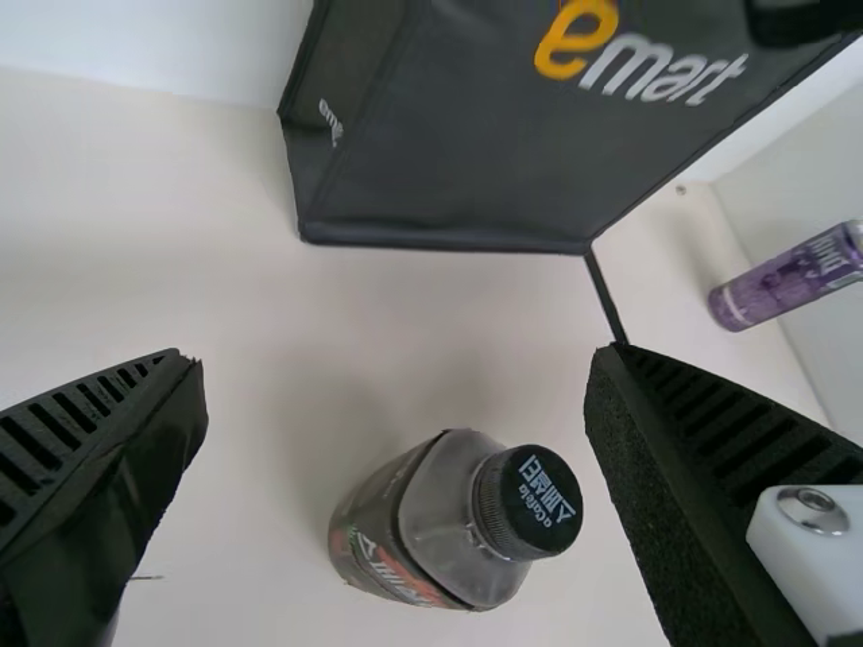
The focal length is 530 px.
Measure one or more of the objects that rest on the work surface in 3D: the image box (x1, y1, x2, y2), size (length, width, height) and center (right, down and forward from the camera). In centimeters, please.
plastic bottle: [329, 429, 583, 611], [6.9, 4.8, 16.6], [-0.6, 9.5, 25.0] cm

